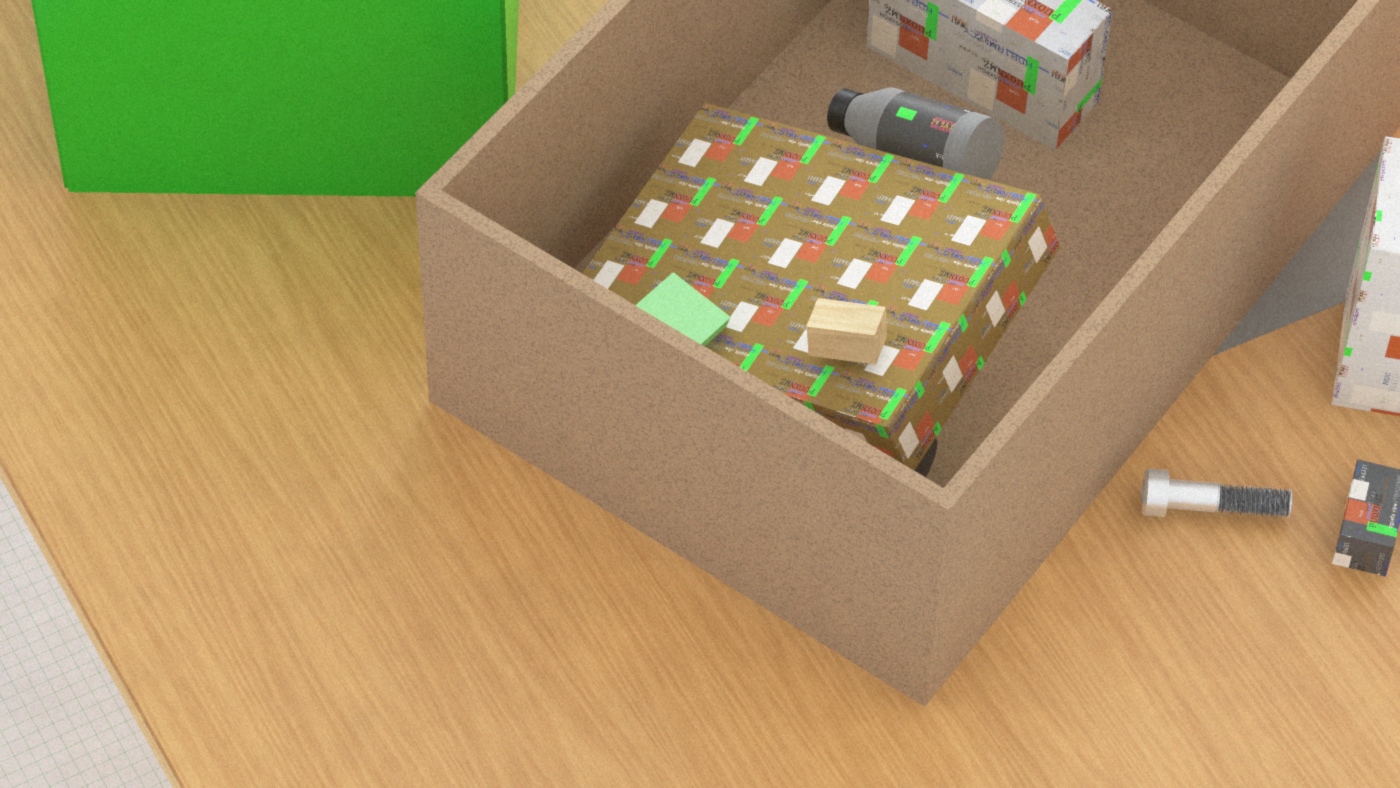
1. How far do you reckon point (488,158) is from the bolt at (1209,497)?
Approx. 0.52 meters.
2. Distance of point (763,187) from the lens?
Approx. 2.58 meters.
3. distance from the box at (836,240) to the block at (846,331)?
Approx. 0.11 meters.
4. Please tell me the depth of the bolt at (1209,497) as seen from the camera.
Approx. 2.56 meters.
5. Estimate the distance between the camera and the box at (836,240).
Approx. 2.53 meters.
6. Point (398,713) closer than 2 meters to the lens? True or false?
False.
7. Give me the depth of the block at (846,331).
Approx. 2.44 meters.
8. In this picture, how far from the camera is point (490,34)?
Approx. 2.59 meters.
